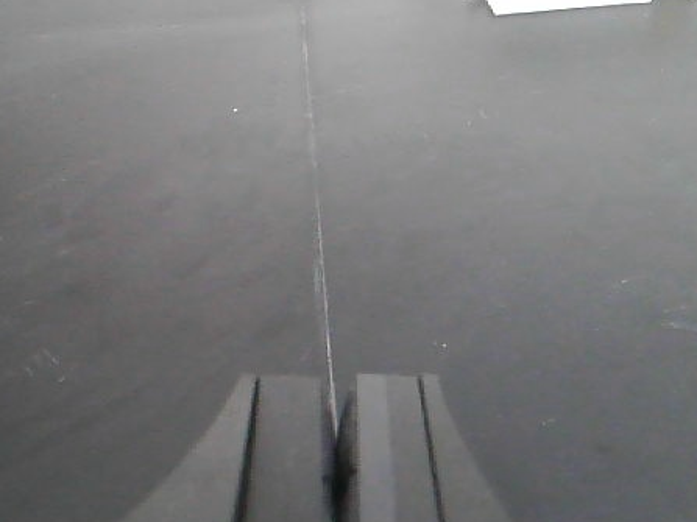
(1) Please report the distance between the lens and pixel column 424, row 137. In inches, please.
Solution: Around 18.1in.
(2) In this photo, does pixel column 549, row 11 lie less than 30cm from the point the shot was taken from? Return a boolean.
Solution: false
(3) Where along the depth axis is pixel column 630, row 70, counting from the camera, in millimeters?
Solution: 517mm, roughly.
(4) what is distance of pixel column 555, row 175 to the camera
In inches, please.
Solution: 16.5in, roughly.
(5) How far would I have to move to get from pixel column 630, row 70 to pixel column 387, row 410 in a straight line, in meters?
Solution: I'd say 0.477m.
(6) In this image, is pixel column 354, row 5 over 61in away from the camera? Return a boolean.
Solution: false
